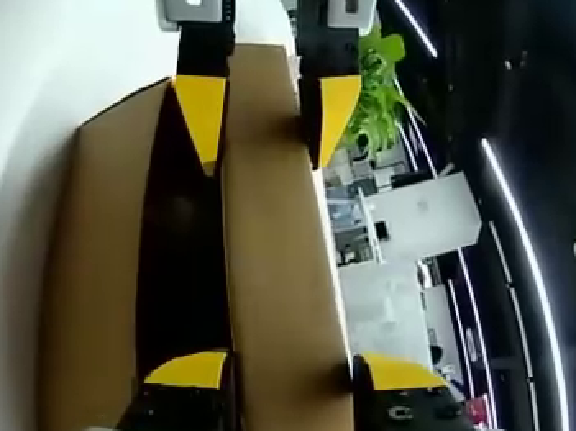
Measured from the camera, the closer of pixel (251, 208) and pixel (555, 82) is pixel (251, 208).
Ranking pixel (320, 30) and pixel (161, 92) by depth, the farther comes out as pixel (161, 92).
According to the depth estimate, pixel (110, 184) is 7 in from the camera.
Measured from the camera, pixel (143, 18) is 14 in away.
